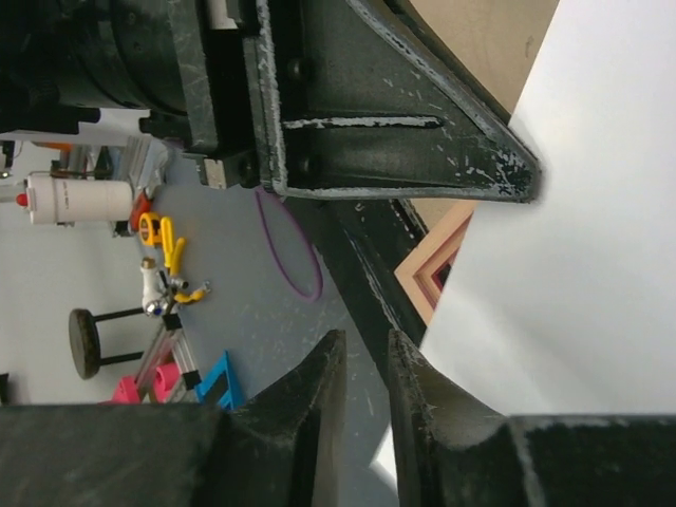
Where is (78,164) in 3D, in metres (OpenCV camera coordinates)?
(-0.746, -0.257, 1.377)

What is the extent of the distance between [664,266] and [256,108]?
0.410 ft

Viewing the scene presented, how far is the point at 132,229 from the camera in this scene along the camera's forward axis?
2.920 feet

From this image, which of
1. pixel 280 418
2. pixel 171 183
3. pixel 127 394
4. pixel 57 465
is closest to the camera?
pixel 57 465

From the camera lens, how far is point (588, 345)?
13.0 centimetres

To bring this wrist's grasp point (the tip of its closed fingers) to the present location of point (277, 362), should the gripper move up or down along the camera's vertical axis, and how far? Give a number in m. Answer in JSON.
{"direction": "down", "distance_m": 0.105}

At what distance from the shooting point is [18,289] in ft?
8.351

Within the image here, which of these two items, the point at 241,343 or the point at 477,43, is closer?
the point at 477,43

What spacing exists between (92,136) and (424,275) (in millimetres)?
895

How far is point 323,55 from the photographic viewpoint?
0.466 feet

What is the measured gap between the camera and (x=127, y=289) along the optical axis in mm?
2772

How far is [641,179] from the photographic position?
115 mm

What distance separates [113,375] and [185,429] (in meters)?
2.777

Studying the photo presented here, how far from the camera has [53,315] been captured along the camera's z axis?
99.86 inches

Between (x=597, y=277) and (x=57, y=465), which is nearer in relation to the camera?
(x=57, y=465)

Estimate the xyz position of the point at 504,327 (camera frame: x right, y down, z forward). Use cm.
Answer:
(5.5, 2.4, 14.7)

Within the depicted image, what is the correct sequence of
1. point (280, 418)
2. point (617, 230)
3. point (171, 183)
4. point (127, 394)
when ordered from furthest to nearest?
point (127, 394) → point (171, 183) → point (617, 230) → point (280, 418)

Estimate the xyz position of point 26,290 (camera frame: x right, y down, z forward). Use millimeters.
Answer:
(-1656, 202, 2556)

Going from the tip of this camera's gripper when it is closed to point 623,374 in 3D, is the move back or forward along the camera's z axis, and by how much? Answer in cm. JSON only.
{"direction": "back", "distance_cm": 2.3}

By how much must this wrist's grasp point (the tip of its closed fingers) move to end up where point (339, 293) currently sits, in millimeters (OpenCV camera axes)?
(-7, 11, 310)

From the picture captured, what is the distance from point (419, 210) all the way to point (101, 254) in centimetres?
288.4

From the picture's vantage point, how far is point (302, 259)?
501 millimetres

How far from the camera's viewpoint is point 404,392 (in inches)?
3.55

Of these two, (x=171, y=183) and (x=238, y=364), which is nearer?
(x=238, y=364)

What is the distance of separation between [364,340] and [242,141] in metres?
0.309

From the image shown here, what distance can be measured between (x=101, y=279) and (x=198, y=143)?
115.34 inches

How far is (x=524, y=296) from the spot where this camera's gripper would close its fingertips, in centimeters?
5.2
